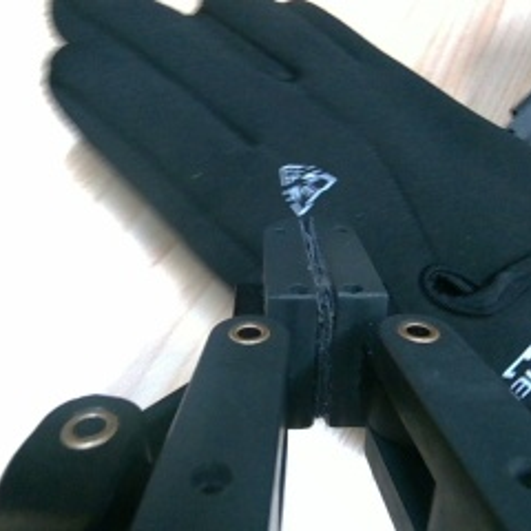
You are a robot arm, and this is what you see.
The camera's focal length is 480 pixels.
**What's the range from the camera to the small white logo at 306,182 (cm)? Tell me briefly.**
The small white logo at 306,182 has a depth from the camera of 11.8 centimetres.

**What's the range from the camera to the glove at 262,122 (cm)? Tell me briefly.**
Looking through the camera, the glove at 262,122 is about 12.6 centimetres away.

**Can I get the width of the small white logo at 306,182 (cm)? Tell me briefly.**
In reality, the small white logo at 306,182 is 1.2 centimetres wide.

